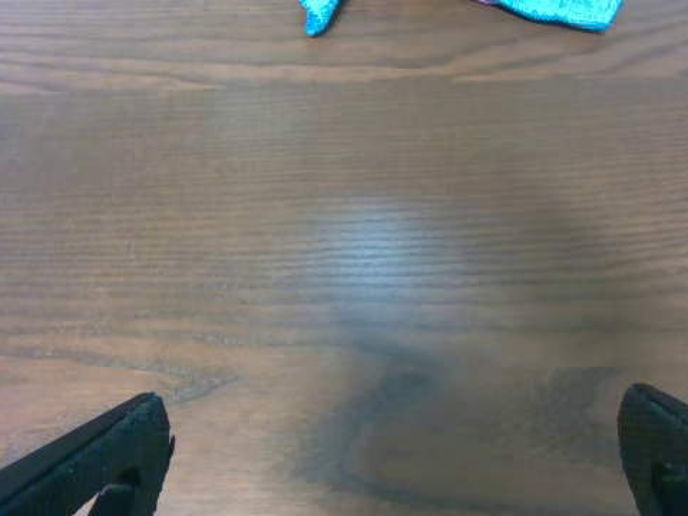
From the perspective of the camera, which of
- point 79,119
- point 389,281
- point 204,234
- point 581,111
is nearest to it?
point 389,281

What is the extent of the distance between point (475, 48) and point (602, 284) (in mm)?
176

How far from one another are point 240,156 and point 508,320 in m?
0.16

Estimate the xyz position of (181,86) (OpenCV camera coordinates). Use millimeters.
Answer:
(-99, -105, 292)

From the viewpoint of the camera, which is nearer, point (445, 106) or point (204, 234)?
point (204, 234)

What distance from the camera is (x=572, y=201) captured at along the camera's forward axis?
0.743ft

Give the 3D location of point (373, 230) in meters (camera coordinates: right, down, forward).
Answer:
(0.015, -0.014, 0.228)

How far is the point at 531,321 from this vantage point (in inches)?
7.74

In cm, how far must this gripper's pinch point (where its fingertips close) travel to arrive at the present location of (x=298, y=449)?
9.6

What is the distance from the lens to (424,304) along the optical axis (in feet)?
0.67

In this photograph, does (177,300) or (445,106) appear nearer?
(177,300)

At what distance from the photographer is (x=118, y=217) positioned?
24.4 centimetres

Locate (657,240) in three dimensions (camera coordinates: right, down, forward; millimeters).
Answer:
(151, -9, 211)

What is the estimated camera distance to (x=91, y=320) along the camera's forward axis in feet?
0.71

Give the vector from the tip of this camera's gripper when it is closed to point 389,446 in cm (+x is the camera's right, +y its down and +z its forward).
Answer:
(1.0, 3.7, 8.1)

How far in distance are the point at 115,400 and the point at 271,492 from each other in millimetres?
76

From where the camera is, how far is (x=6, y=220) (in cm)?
24.9

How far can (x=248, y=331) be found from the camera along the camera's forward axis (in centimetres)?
20.6

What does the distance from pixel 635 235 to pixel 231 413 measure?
0.20 m

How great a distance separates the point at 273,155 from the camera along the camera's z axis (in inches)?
10.14

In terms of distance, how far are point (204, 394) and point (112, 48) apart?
24.9cm

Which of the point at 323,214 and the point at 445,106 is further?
the point at 445,106

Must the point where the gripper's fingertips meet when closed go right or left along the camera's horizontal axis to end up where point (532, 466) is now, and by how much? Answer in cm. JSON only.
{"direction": "right", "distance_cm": 6.2}

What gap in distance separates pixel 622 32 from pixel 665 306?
201 millimetres

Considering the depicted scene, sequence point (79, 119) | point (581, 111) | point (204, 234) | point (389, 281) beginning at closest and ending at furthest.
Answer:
1. point (389, 281)
2. point (204, 234)
3. point (581, 111)
4. point (79, 119)

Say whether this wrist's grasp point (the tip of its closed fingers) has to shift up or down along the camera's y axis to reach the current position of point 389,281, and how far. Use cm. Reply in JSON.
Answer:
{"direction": "up", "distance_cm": 2.4}

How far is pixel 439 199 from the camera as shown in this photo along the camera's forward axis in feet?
0.77
